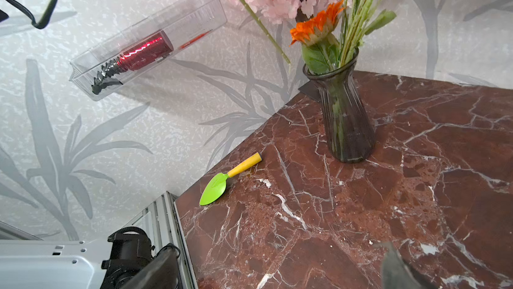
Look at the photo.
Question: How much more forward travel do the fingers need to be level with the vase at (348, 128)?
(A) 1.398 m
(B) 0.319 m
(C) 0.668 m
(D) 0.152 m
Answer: (B)

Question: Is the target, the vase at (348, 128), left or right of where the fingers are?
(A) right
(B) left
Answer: (A)

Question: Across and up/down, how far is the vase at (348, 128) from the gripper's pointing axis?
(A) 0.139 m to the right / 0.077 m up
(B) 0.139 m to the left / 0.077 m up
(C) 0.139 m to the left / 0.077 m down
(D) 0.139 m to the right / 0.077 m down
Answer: (D)

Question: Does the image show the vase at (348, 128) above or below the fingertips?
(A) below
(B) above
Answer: (B)

